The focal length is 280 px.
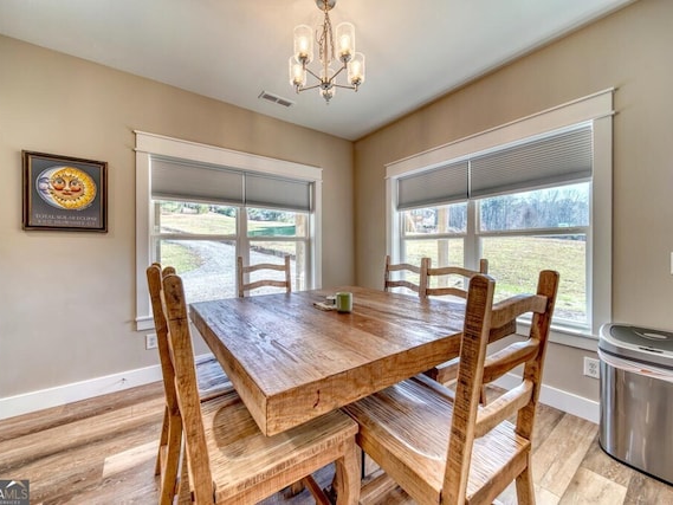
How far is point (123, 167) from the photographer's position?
7.46 feet

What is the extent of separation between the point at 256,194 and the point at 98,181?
1274 mm

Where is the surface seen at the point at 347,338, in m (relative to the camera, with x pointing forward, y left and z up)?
(1.02, -0.04, -0.31)

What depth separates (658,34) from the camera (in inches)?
64.8

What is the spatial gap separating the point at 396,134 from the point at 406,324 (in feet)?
8.45

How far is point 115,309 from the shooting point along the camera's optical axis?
7.39 ft

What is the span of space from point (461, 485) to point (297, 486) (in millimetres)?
980

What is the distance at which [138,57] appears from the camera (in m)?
2.12

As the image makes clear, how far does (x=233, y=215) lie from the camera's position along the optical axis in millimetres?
2867

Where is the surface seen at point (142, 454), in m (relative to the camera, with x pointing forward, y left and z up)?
(1.56, 1.08, -1.12)

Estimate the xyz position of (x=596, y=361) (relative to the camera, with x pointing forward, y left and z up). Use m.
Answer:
(1.88, -1.69, -0.71)

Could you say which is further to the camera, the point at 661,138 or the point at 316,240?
the point at 316,240

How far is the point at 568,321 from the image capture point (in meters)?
2.05

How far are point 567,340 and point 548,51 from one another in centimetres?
202

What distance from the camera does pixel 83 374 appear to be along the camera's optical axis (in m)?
2.13

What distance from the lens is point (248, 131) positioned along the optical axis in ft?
9.43

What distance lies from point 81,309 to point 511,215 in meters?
3.45

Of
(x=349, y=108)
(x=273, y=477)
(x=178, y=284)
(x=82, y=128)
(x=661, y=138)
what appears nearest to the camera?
(x=178, y=284)

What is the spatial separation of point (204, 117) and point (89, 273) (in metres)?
1.63

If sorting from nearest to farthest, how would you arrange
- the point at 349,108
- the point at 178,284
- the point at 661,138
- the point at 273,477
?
the point at 178,284
the point at 273,477
the point at 661,138
the point at 349,108

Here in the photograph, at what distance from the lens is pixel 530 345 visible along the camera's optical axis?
2.76ft

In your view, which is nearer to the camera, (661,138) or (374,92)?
(661,138)
